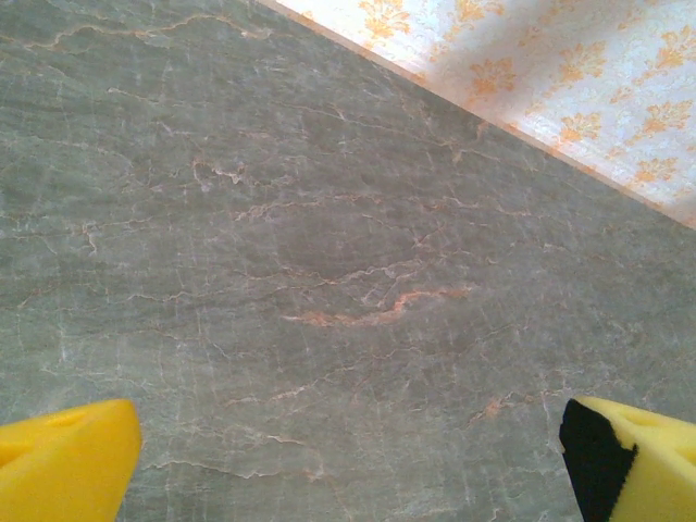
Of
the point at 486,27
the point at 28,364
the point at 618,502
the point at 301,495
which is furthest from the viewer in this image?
the point at 486,27

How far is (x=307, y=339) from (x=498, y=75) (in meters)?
0.387

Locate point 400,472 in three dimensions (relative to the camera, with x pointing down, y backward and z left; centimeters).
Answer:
(14.4, -29.1, -4.0)

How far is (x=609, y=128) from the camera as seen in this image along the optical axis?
0.535m

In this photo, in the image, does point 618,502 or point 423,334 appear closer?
point 618,502

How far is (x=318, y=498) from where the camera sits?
0.857ft

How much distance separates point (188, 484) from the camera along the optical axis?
0.235 metres

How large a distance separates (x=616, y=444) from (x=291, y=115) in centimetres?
36.0

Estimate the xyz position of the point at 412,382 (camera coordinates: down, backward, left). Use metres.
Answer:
(0.091, -0.324, -0.053)

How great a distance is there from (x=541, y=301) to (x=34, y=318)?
1.363ft

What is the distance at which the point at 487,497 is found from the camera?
0.311 meters

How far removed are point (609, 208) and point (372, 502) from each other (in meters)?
0.496

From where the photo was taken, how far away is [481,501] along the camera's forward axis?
30.7 cm

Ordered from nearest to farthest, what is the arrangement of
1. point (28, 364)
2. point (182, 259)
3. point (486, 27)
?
1. point (28, 364)
2. point (182, 259)
3. point (486, 27)

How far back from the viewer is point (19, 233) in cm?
25.0

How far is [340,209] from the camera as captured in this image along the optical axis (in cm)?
36.3

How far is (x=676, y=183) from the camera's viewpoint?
59.9 centimetres

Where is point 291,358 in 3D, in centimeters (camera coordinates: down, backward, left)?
(6.6, -29.1, 3.4)

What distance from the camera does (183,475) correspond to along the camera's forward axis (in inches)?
9.29

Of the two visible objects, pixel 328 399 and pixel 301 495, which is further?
pixel 328 399

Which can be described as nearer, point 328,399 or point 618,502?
point 618,502

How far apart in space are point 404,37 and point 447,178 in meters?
0.166

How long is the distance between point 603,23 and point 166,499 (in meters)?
0.552
